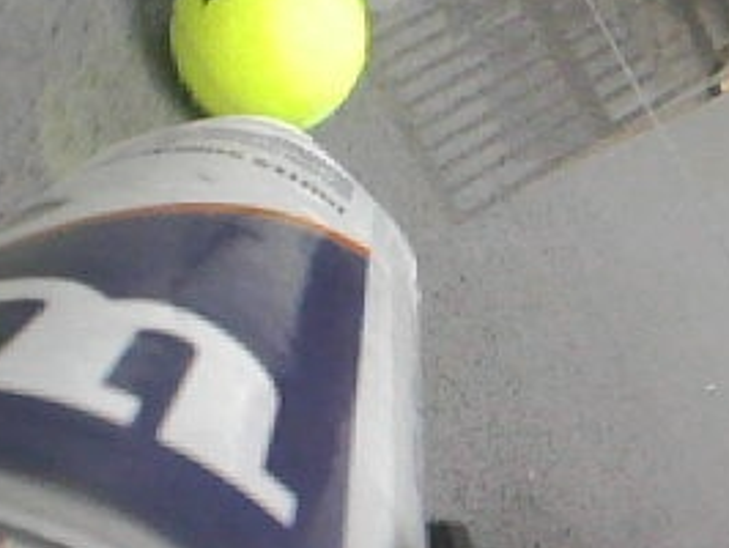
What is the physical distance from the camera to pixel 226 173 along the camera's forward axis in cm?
17.1

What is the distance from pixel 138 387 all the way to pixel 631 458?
58.2 cm

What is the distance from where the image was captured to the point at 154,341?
0.117 meters

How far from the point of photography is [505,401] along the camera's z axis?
57.0 cm

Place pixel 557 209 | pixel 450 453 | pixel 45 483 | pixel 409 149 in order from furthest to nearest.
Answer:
pixel 557 209 > pixel 409 149 > pixel 450 453 > pixel 45 483

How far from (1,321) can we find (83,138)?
11.85 inches

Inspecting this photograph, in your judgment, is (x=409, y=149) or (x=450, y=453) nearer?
(x=450, y=453)

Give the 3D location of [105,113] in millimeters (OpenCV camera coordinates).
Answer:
(-80, -50, 423)

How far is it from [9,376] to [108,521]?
0.019 meters

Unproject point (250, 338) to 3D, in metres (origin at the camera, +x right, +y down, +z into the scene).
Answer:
(-0.011, 0.006, 0.125)

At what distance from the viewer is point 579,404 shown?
0.638 metres

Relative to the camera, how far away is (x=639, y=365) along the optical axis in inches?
28.94

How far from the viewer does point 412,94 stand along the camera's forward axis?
2.067 feet

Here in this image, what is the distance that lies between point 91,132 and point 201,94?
0.054 m

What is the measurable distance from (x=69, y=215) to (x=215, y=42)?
11.62 inches

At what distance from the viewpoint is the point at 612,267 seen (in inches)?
30.24

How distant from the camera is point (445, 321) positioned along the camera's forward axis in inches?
21.89

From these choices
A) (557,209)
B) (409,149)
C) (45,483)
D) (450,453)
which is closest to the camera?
(45,483)

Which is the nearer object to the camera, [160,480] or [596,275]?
[160,480]

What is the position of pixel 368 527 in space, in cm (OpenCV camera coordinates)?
(0.0, 2.2, 11.4)

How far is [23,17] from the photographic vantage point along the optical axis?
1.347 ft

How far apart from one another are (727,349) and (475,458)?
0.417m

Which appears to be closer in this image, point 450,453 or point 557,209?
point 450,453
